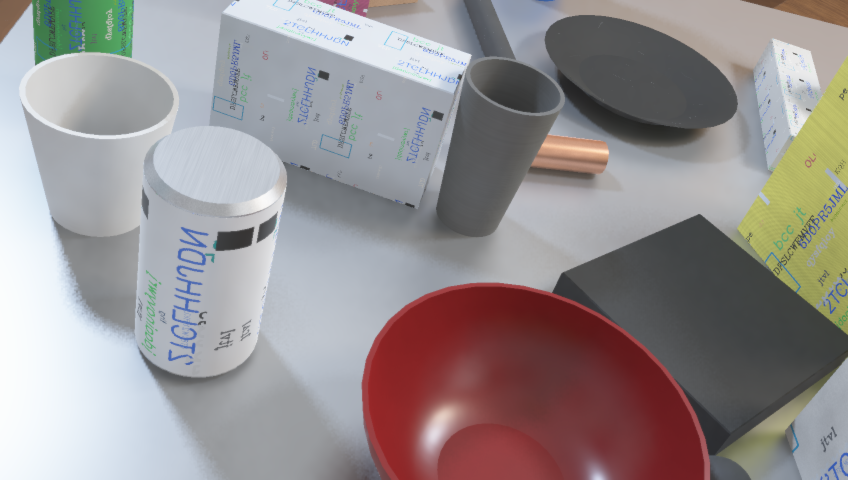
### How much further from the lens than the cup seen at (494, 141) is the plate seen at (640, 72), in millimetres? Number only.
306

### How much further from the lens than the can seen at (205, 248) is point (473, 64), in millimetres? Number only.
163

### How much further from the lens than point (294, 77) is point (619, 49), in millimetres? Number only.
299

